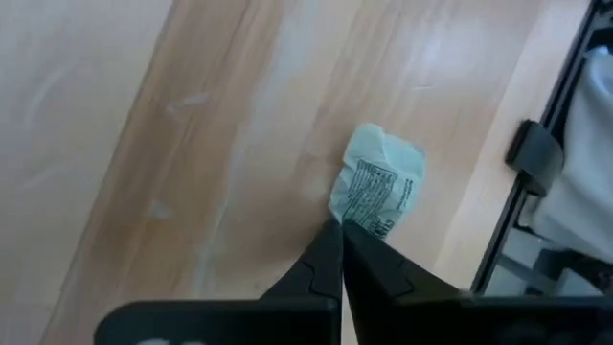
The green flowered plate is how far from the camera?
Not in this picture.
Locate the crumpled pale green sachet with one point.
column 376, row 188
